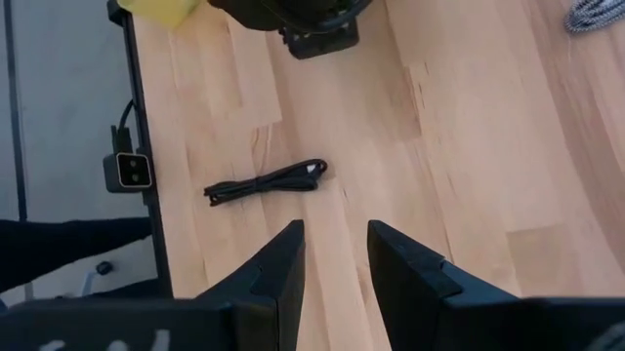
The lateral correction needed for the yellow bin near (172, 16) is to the left.
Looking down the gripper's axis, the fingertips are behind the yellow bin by 0.357 m.
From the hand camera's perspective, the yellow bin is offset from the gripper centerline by 0.110 m up.
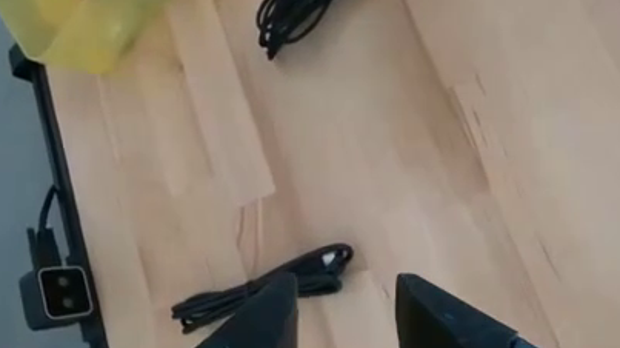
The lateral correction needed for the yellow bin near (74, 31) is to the left.
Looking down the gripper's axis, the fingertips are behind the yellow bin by 0.334 m.
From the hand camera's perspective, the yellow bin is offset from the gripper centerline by 0.048 m up.
